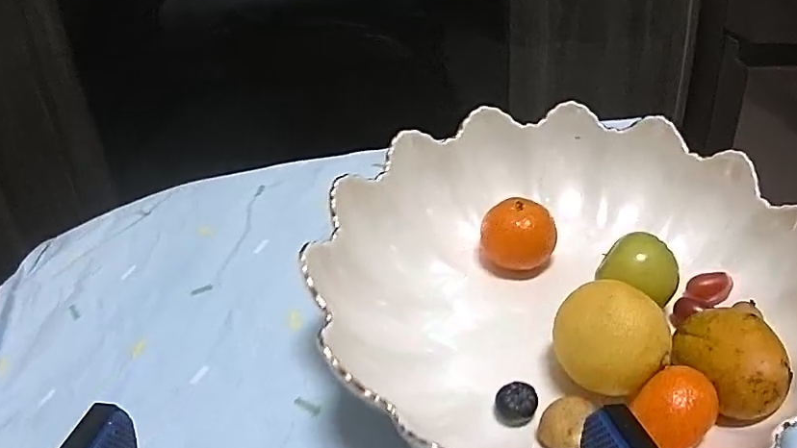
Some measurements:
Starting from the lemon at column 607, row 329, which way in the image do you go to reach the dark berry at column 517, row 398: up or down?
1. up
2. down
2
Up or down: where is the lemon in the image relative to the smaller mandarin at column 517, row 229?
1. up
2. down
2
Does the smaller mandarin measure more than 4 in in width?
1. Yes
2. No
2
left or right: which way should the lemon move to be centred horizontally in the shot?
1. left
2. right
1
